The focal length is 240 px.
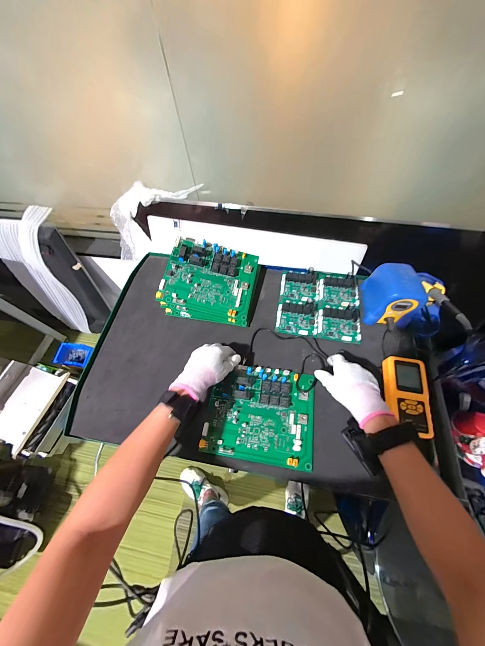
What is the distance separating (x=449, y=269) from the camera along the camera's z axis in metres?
1.170

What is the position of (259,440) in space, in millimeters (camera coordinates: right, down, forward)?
(31, 216, 441)

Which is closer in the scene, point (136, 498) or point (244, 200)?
point (136, 498)

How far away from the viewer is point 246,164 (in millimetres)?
899

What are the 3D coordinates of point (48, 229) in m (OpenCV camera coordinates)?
(-0.813, -0.394, 1.003)

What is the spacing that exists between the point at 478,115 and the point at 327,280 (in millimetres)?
1056

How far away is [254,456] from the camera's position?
429mm

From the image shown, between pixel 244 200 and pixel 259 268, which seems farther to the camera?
pixel 244 200

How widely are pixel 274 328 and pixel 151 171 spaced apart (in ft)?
5.476

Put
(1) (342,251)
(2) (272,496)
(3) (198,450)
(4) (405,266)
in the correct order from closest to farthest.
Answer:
(3) (198,450), (4) (405,266), (1) (342,251), (2) (272,496)

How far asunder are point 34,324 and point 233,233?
3.941 feet

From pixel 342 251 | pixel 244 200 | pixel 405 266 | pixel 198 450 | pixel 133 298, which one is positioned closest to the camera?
pixel 198 450

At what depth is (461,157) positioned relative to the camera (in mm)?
1004

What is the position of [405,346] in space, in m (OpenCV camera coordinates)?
(0.361, 0.052, 0.529)

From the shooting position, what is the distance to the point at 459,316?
0.435 meters

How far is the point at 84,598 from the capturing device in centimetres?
22.0

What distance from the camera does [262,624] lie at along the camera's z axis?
0.669 feet

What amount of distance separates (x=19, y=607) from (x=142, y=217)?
99.7 centimetres

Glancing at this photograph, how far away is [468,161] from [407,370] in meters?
1.103

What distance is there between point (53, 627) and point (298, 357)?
45.9 cm

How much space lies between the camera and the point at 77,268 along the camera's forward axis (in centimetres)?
115.4

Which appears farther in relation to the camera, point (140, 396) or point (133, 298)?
point (133, 298)

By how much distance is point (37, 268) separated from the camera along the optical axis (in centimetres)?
111.5
